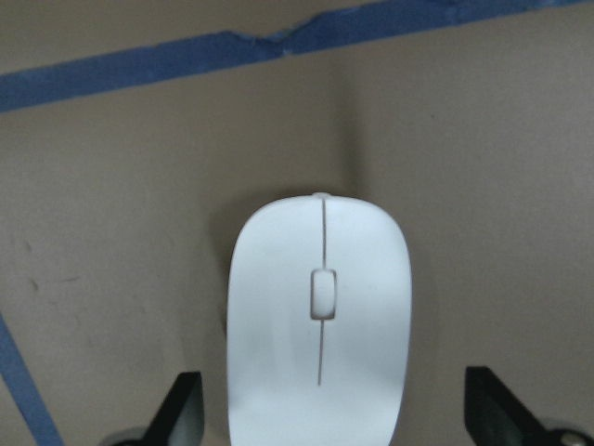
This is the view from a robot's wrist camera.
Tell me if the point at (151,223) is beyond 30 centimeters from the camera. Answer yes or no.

no

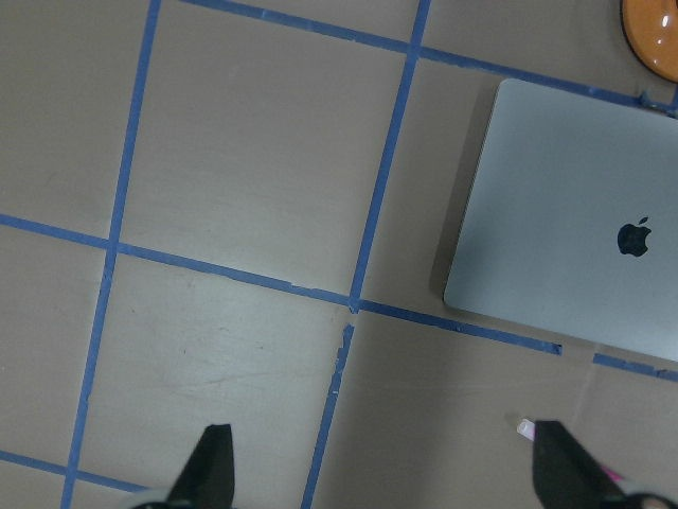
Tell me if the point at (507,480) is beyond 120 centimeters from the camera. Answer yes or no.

no

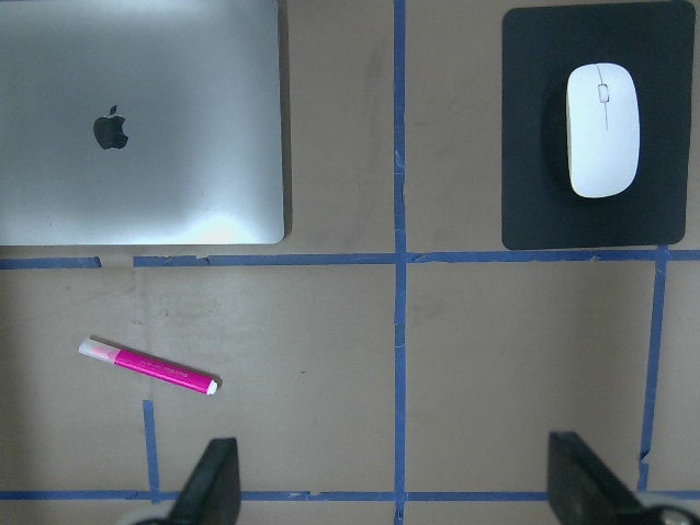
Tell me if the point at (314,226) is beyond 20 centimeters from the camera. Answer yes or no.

yes

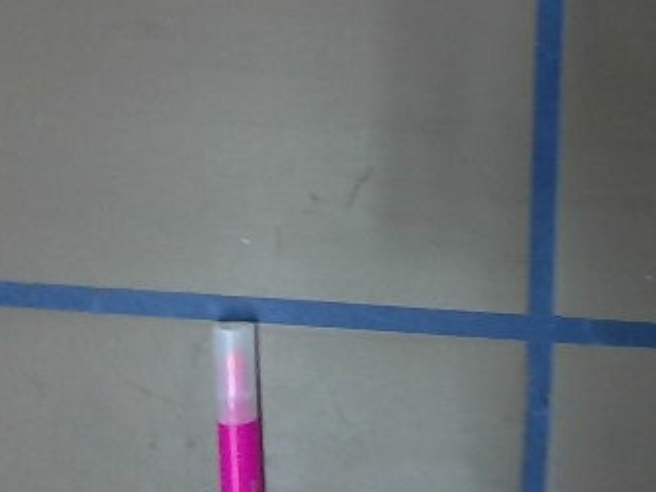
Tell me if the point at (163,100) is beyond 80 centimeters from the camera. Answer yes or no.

no

